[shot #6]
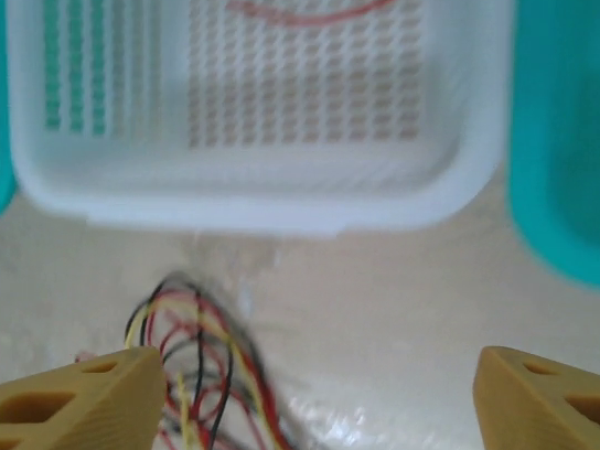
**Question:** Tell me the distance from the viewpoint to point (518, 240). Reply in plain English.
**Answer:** Point (518, 240) sits about 24.2 centimeters away.

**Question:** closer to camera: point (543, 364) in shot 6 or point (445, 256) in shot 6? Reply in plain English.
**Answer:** It looks like point (543, 364) in shot 6 is nearer.

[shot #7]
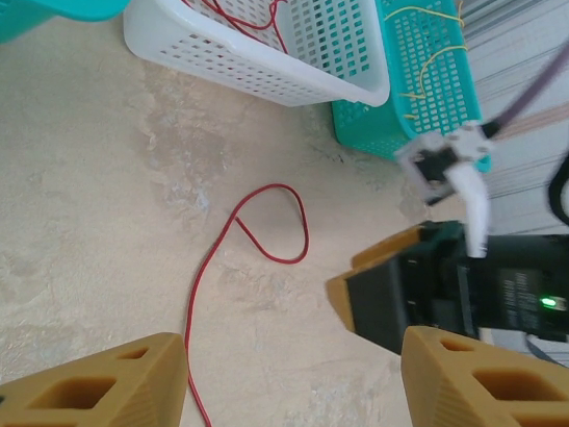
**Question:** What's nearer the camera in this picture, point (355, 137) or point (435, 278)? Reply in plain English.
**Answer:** Point (435, 278), it seems.

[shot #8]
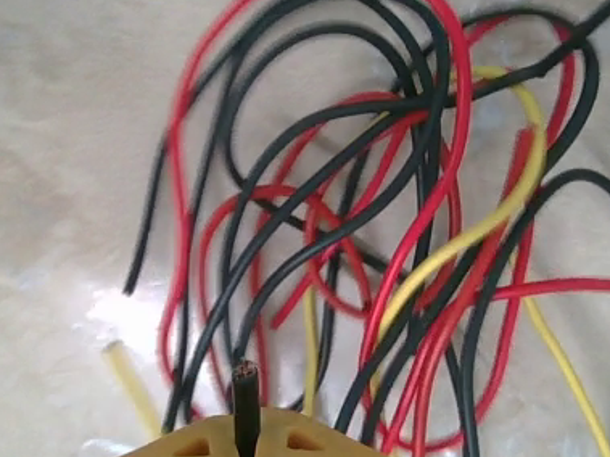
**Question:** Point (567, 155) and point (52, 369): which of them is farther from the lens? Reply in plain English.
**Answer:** It's point (52, 369).

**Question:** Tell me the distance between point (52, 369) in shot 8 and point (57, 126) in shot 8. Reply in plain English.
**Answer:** Roughly 8.7 centimeters in a straight line.

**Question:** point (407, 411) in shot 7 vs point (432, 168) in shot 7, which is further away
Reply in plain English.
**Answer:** point (407, 411) in shot 7

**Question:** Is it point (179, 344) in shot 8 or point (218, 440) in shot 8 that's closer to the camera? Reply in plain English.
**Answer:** Point (218, 440) in shot 8 is closer.

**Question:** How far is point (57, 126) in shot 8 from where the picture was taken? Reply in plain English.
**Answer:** 20.7 centimeters.

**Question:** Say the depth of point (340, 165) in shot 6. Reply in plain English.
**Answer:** Point (340, 165) in shot 6 sits about 26.9 centimeters away.

